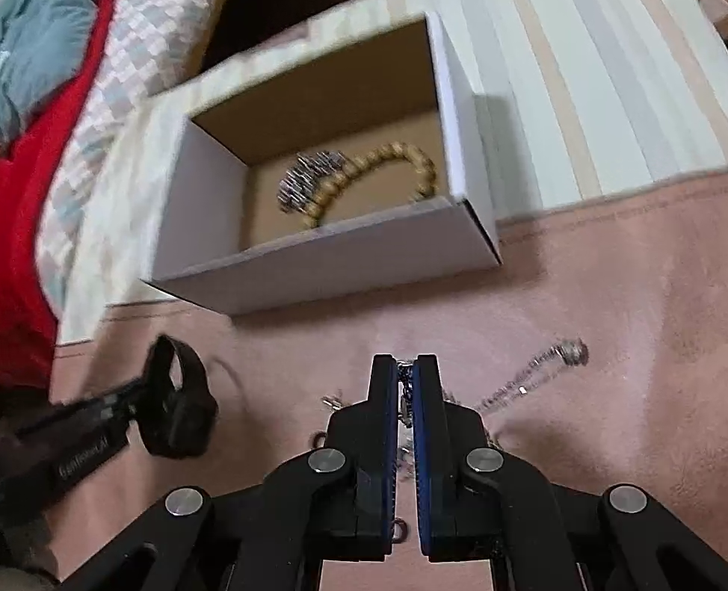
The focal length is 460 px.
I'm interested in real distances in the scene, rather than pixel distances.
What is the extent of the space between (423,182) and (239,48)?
1.311 meters

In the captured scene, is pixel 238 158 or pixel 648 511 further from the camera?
pixel 238 158

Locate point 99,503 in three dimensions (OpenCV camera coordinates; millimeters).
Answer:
(-219, 176, 307)

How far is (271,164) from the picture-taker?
1.041ft

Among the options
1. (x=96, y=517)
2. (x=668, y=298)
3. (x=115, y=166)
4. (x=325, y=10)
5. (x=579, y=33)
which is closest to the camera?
(x=668, y=298)

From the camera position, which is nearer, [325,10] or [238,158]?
[238,158]

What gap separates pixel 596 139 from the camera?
21.4 centimetres

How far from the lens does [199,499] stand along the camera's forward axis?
0.066 metres

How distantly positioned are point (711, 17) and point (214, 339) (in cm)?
62.4

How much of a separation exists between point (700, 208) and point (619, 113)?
7.2cm

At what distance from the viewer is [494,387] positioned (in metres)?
0.205

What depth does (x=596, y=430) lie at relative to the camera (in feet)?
0.581

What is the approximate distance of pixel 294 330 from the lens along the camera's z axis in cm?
26.8

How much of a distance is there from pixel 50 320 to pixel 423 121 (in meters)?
0.459

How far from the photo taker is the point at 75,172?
0.457 m

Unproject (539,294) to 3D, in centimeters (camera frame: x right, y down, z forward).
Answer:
(8.3, 0.1, 20.7)

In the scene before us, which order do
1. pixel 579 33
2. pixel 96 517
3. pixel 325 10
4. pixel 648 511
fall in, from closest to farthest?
pixel 648 511 → pixel 579 33 → pixel 96 517 → pixel 325 10

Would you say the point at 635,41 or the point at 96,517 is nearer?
the point at 635,41

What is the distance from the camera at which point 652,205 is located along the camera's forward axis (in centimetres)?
19.1

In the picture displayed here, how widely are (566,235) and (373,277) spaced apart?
9.9 centimetres

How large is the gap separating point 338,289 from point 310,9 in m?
1.261

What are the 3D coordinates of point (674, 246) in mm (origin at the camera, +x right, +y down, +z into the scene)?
(145, -20, 181)

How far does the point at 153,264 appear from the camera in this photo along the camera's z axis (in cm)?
24.1
